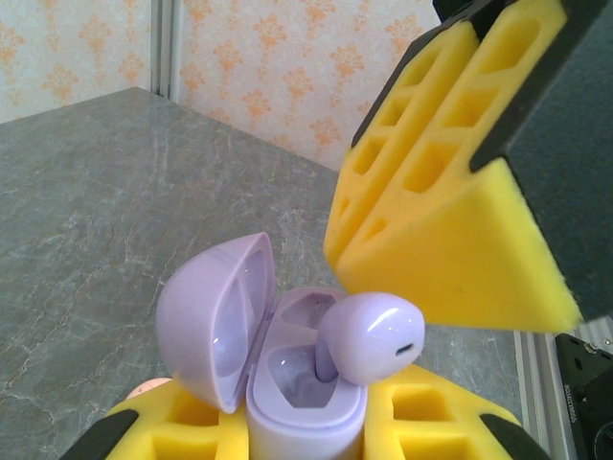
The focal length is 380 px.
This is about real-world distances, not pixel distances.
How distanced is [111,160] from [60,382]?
317 millimetres

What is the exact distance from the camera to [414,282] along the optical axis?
6.9 centimetres

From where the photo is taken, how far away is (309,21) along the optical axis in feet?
1.940

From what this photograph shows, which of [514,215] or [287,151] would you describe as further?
[287,151]

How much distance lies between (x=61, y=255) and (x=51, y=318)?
0.246 ft

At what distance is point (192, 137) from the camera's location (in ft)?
1.980

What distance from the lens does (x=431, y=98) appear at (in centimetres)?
8.3

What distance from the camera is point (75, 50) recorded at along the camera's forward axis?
56.0 cm

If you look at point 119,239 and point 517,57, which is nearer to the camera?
point 517,57

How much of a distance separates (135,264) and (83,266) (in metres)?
0.045

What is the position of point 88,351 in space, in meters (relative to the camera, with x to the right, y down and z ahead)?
(-0.168, 0.095, 0.294)

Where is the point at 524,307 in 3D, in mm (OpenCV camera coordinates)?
(36, 13, 61)

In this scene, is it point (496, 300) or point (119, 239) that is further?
point (119, 239)

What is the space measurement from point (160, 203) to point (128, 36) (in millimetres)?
372

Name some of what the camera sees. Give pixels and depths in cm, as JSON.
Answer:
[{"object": "glossy lilac earbud", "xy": [372, 337], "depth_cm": 5.7}]

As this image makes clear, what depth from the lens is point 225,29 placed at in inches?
25.61

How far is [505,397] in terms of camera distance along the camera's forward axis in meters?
0.362

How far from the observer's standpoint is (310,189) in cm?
57.0
